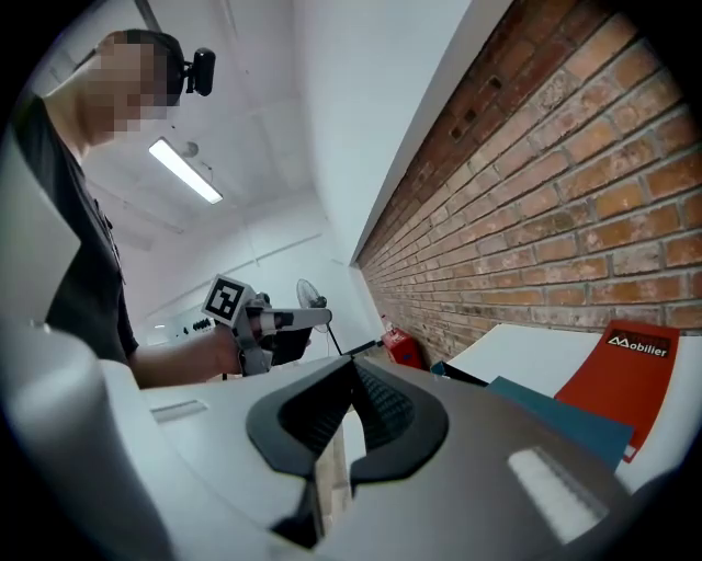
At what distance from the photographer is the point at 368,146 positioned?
0.607m

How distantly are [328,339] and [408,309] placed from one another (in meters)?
1.756

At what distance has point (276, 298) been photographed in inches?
102.73

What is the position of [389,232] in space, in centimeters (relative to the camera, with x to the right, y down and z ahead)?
(24.9, -30.1, 110.9)

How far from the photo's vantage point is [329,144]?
1.062 meters

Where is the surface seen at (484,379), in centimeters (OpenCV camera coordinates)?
(30.4, 24.2, 28.8)

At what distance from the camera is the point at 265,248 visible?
2.656 m

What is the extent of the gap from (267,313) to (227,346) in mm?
78

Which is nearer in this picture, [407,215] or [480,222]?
[480,222]

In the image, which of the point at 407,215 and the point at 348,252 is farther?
the point at 348,252

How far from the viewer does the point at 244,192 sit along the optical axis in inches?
90.99

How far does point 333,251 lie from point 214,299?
8.566 feet

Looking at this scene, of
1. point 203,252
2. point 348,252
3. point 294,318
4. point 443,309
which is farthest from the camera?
point 203,252

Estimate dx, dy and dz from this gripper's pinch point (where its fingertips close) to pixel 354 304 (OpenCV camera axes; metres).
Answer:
(0.020, 0.409, 2.591)

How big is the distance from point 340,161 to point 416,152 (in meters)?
0.696

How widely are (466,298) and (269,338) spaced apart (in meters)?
0.714

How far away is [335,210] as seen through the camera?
1.915 metres

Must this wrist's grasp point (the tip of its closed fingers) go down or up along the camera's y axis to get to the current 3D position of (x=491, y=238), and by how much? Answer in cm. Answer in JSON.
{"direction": "up", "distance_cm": 16.8}

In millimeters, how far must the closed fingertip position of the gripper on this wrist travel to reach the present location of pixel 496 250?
550

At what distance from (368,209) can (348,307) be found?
198.5 cm

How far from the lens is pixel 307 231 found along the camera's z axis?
2.752 meters

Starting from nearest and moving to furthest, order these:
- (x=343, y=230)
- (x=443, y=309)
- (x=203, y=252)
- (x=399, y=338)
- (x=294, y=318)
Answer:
1. (x=294, y=318)
2. (x=443, y=309)
3. (x=399, y=338)
4. (x=343, y=230)
5. (x=203, y=252)

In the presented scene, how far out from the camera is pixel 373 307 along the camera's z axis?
2.645 metres

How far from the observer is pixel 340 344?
2618mm

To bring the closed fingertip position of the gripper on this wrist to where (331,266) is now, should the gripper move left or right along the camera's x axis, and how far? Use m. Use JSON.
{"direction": "left", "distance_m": 0.365}

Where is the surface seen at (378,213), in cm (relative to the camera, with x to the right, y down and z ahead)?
(15.4, -39.1, 97.7)

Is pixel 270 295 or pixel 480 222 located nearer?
pixel 480 222
